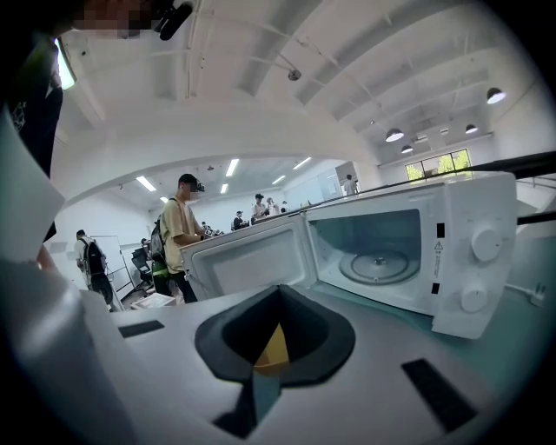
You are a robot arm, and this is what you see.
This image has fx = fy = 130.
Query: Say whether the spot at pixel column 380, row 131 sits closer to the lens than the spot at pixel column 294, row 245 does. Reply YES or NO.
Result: NO
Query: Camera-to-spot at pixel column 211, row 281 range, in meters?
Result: 0.30 m
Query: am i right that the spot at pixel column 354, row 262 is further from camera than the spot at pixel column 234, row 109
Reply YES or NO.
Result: NO
